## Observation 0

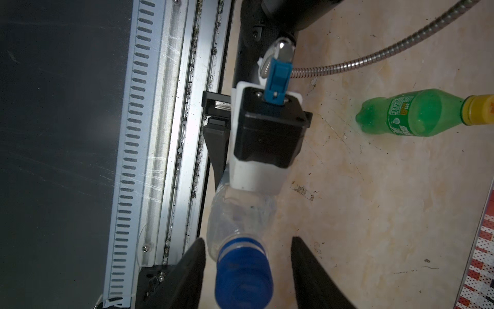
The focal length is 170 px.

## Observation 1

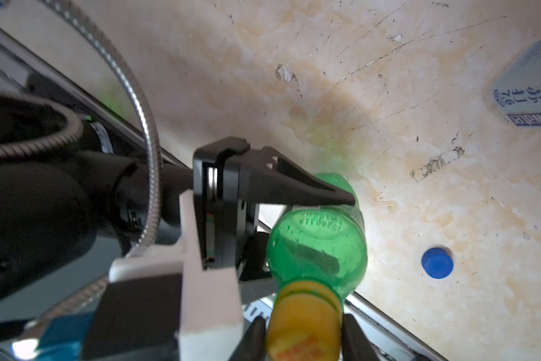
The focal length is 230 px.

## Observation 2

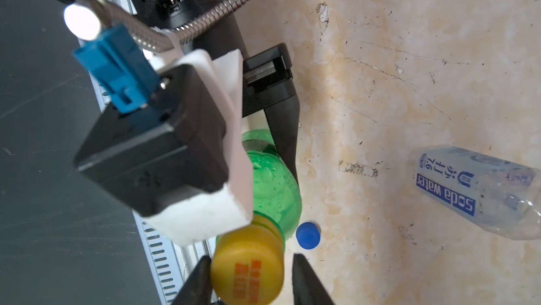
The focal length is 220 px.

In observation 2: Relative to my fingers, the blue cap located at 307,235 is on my right.
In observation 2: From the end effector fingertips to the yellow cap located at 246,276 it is 1.1cm.
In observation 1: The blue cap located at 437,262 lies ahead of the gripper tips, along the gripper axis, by 15.0cm.
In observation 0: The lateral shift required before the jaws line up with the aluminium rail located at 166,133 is 13.0cm left.
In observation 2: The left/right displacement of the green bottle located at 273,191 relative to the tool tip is 1.0cm right.
